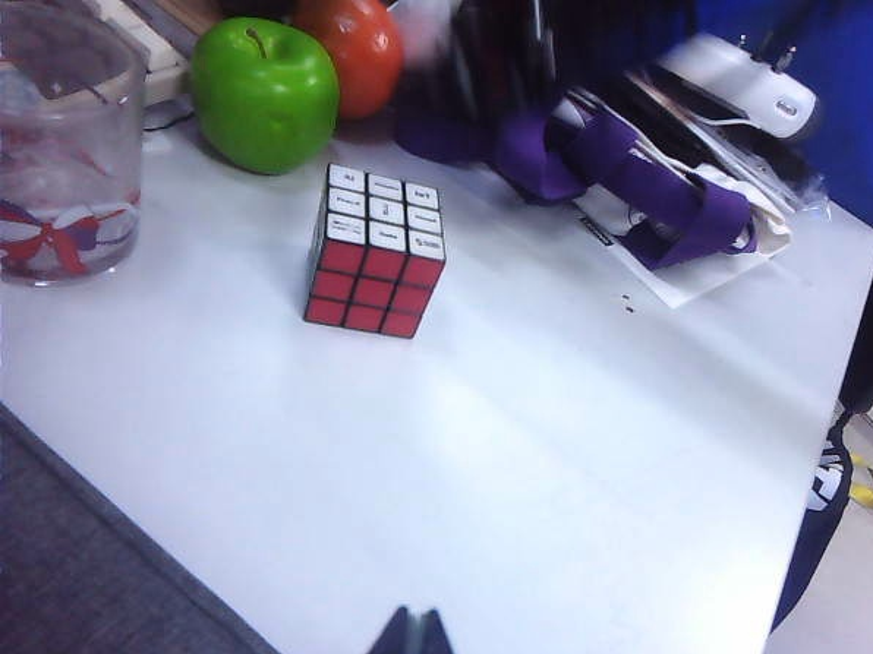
1. what depth is the cube at 378,247 at
I need it in centimetres. Round it.
29cm
2. what depth is the apple at 265,84 at
I need it in centimetres. Round it.
34cm
3. Please check if the fingers are aligned to the cube at 378,247 within 3cm.
no
4. Which direction and how far sideways to align the fingertips with the apple at 265,84 (centimetres)? Round it.
left: 10cm
